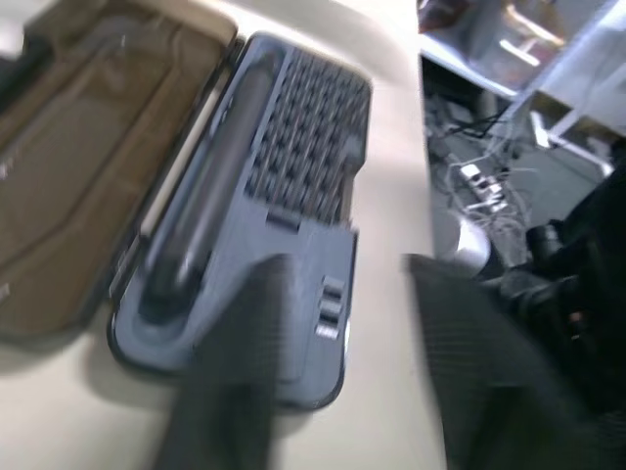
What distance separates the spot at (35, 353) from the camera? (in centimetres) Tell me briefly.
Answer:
I'd estimate 11.9 cm.
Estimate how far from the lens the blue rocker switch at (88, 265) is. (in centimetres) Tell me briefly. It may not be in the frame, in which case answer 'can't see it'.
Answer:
can't see it
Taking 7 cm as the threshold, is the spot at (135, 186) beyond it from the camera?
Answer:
yes
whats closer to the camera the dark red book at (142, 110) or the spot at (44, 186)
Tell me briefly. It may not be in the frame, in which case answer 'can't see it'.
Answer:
can't see it
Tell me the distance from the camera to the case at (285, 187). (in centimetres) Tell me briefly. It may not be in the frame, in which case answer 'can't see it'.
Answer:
It's roughly 17.7 cm from the lens.
